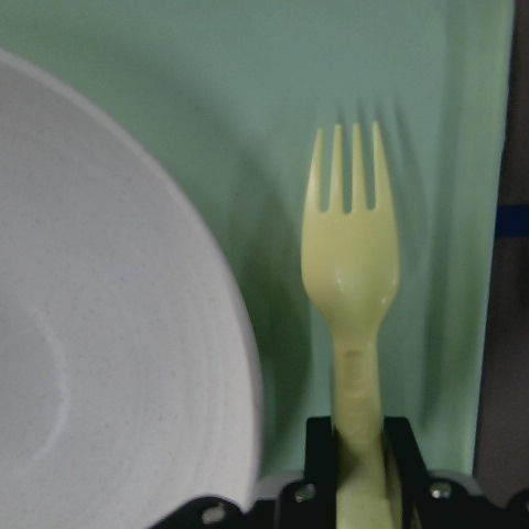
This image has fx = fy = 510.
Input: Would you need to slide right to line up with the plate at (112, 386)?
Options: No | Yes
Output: No
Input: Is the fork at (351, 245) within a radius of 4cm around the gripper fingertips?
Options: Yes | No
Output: No
